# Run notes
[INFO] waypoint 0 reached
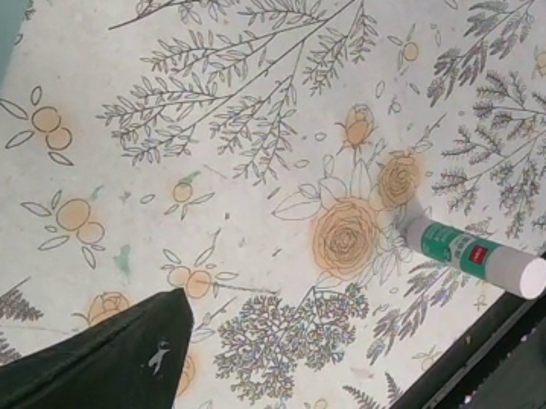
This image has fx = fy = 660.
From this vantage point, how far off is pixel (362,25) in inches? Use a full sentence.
Pixel (362,25) lies at roughly 12.0 inches from the camera.
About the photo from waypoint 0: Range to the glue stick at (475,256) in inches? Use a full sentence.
The glue stick at (475,256) lies at roughly 11.8 inches from the camera.
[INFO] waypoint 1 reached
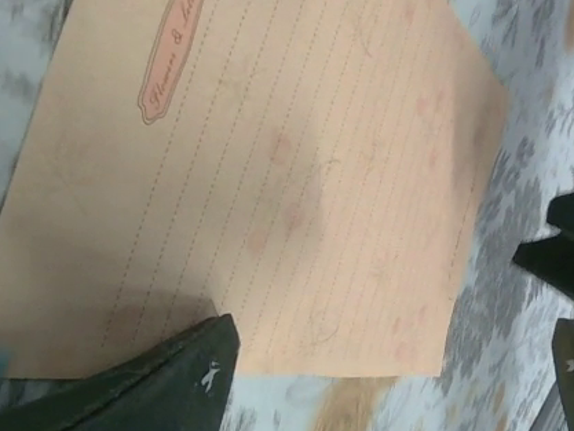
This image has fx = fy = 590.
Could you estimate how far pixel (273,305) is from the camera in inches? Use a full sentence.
The distance between the lens and pixel (273,305) is 6.8 inches.
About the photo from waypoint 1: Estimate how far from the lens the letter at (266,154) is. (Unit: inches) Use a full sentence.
The letter at (266,154) appears at a camera distance of 6.2 inches.
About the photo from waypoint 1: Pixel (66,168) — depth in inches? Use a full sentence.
The depth of pixel (66,168) is 4.6 inches.
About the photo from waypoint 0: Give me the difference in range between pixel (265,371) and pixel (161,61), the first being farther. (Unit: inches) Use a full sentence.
Taking pixel (161,61) as the reference, pixel (265,371) is farther away by 2.1 inches.
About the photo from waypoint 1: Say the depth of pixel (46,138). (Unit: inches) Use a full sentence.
Along the camera's viewing axis, pixel (46,138) is 4.5 inches out.
